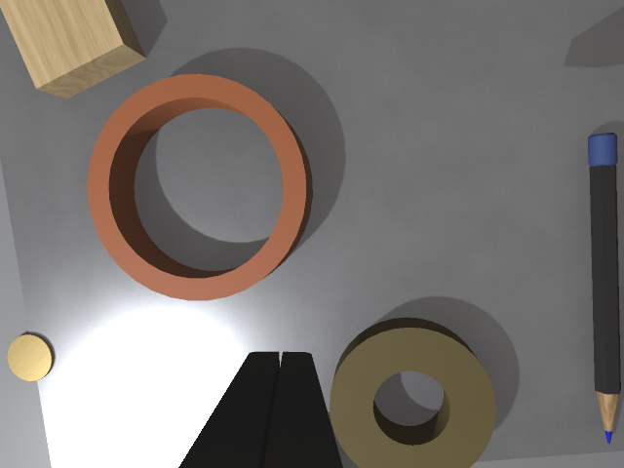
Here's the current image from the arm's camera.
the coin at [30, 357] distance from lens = 255 millimeters
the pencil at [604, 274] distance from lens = 214 millimeters
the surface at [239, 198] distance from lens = 240 millimeters
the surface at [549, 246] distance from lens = 225 millimeters
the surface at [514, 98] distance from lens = 223 millimeters
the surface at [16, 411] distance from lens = 261 millimeters
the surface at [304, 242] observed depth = 237 millimeters
